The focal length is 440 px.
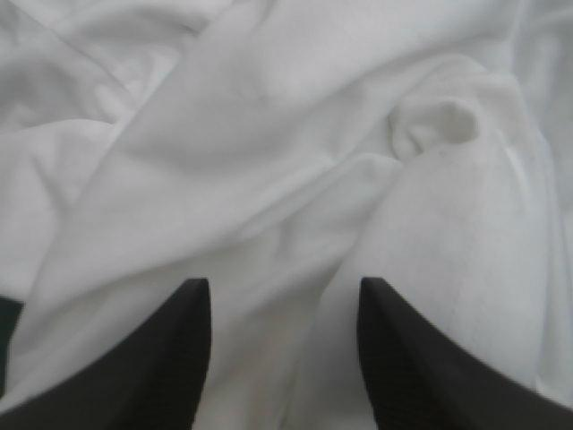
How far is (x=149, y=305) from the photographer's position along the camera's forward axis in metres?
0.16

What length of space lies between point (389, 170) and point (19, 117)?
6.38 inches

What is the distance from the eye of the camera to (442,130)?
0.16 meters

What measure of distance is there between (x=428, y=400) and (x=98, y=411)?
49 mm

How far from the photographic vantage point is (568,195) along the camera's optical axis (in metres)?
0.16

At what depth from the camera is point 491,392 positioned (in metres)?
0.07

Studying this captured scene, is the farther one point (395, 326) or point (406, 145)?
point (406, 145)

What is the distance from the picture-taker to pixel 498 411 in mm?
62

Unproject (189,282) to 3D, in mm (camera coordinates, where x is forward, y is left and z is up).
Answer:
(112, 24, -23)

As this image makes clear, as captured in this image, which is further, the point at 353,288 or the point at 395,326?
the point at 353,288

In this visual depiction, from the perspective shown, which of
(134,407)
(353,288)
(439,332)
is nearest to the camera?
(134,407)

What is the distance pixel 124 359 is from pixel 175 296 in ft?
0.09

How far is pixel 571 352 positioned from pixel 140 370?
5.45 inches

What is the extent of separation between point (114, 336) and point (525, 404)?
13.3 cm

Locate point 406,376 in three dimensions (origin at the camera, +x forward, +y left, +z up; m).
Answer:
(0.081, -0.022, -0.033)

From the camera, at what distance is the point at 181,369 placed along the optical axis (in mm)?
91

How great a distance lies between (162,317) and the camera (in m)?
0.09

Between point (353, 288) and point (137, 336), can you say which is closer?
point (137, 336)

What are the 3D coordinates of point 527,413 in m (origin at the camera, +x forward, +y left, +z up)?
(0.062, -0.034, -0.030)

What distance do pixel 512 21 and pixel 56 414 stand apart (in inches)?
7.12

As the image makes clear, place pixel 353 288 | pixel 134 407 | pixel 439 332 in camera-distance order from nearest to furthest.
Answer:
pixel 134 407
pixel 439 332
pixel 353 288

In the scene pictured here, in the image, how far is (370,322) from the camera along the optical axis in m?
0.11

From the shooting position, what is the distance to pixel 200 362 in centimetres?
10.6
